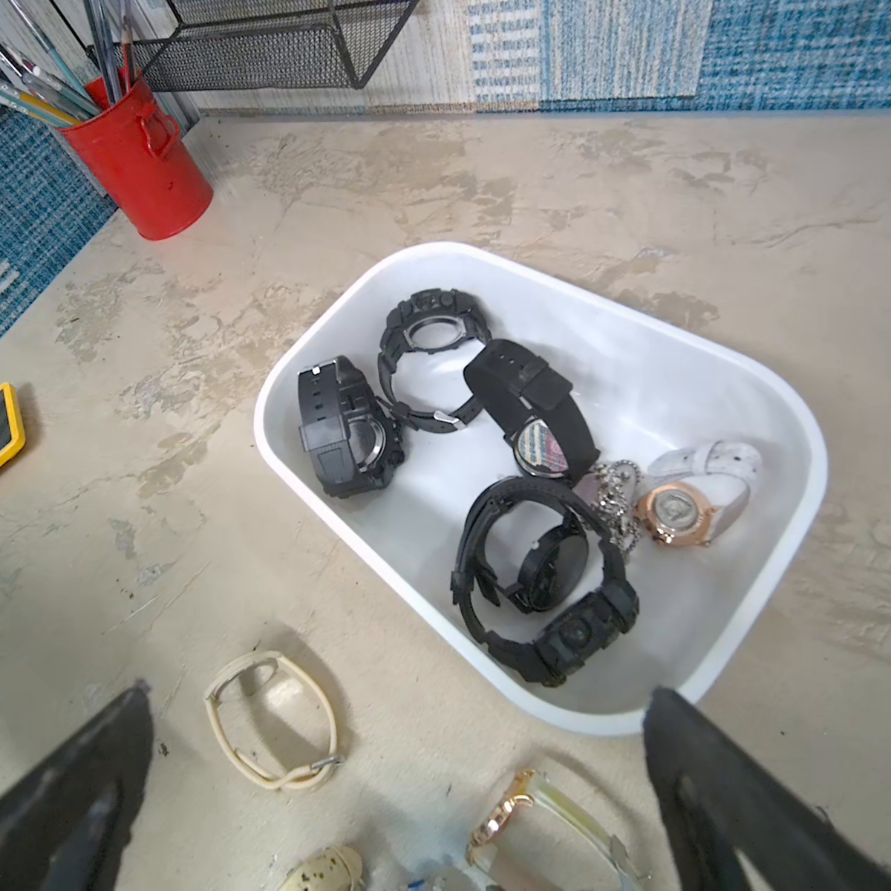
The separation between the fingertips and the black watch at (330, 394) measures 18.8 cm.
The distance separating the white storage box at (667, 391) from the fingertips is 22.0 cm.
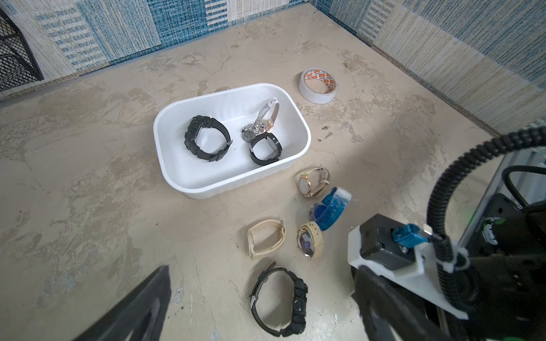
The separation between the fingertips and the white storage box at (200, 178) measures 26.4 cm.
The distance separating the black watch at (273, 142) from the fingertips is 27.7 cm.
